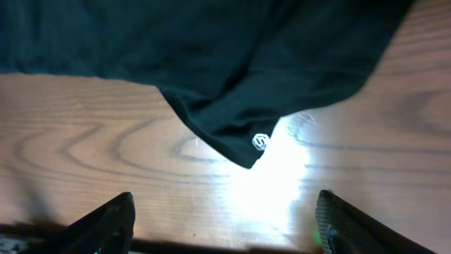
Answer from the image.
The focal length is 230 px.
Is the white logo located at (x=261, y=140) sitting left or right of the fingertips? Right
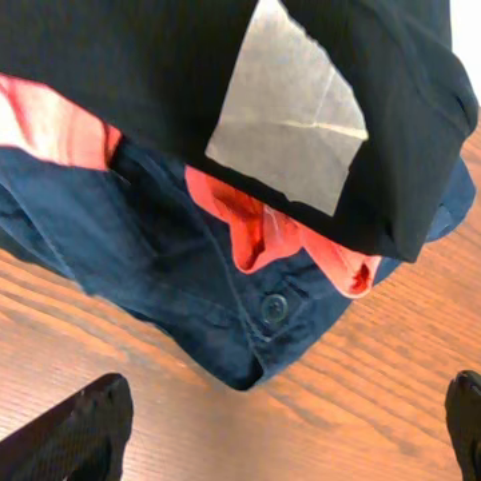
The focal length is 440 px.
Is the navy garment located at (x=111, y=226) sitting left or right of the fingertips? Left
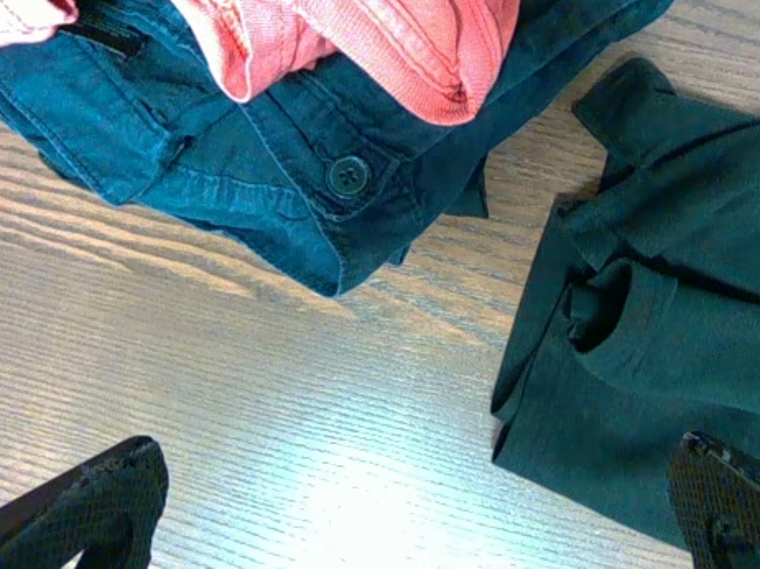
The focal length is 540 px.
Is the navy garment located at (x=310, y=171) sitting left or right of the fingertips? Left
